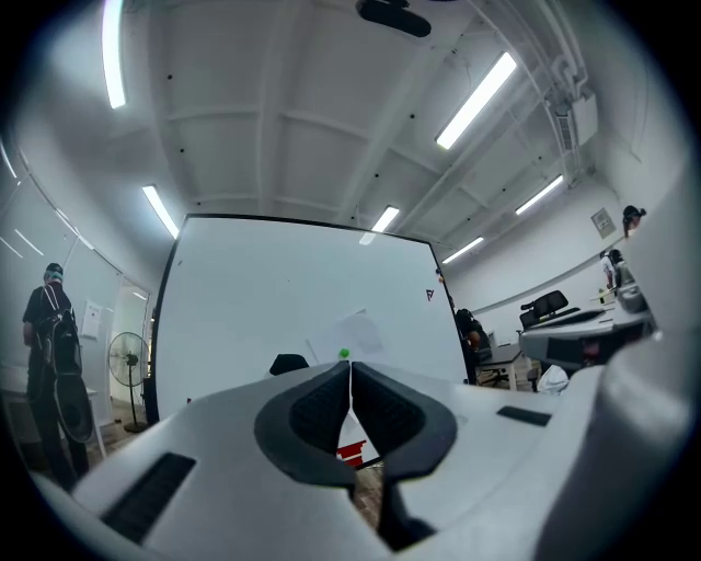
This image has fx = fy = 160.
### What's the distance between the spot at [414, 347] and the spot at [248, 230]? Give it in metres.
About 0.79 m apart.

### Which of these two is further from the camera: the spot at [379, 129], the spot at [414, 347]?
Looks like the spot at [379, 129].

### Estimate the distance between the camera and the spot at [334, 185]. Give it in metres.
About 2.80 m from the camera.

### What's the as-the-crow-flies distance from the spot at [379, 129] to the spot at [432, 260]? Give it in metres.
roughly 2.27 m

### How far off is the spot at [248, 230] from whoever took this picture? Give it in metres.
Roughly 0.55 m.

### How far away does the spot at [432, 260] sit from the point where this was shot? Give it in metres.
0.89 m or so.

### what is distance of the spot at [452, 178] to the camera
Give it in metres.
It's roughly 2.53 m from the lens.

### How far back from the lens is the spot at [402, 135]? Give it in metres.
The depth is 1.95 m.

